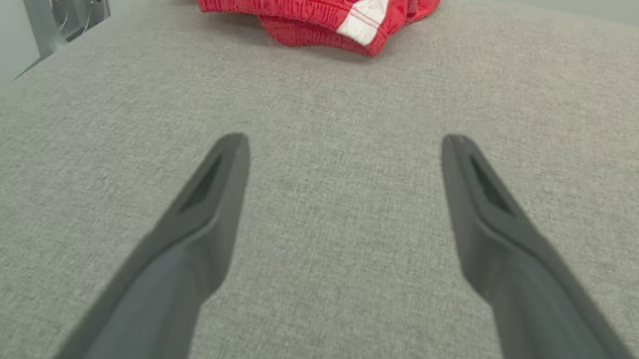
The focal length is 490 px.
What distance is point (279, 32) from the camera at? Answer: 31.7 centimeters.
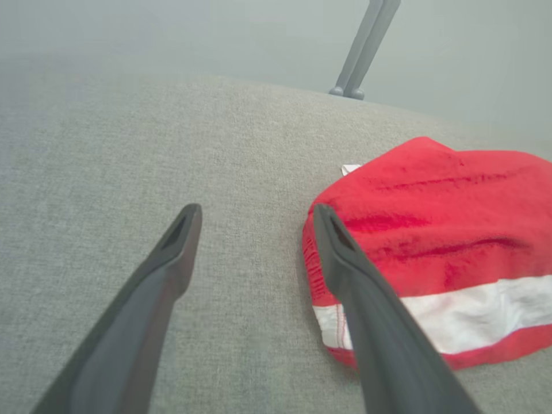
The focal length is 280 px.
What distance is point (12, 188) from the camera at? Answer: 17.0 centimeters.
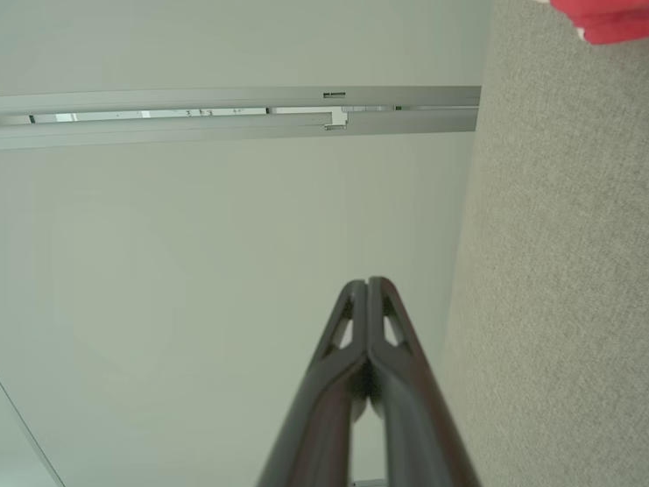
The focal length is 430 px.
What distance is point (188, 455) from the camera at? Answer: 107.5 centimeters.
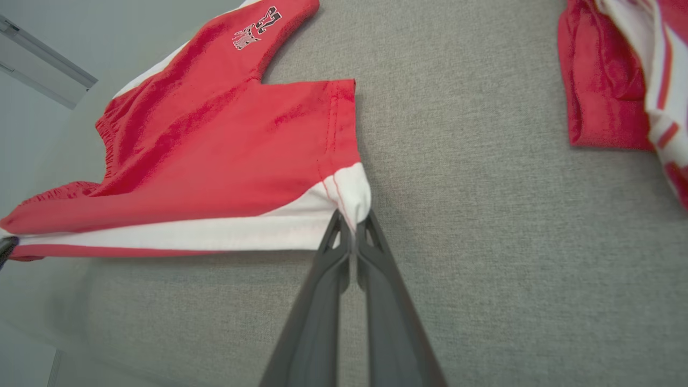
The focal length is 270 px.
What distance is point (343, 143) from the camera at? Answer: 18.2 centimeters.
